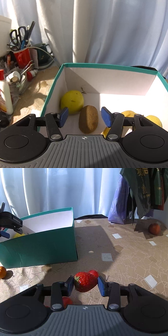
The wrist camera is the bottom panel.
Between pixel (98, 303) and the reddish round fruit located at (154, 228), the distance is 437 mm.
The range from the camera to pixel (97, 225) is 465 mm.
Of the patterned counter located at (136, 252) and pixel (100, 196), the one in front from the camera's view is the patterned counter located at (136, 252).
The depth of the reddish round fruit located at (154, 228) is 377 mm.
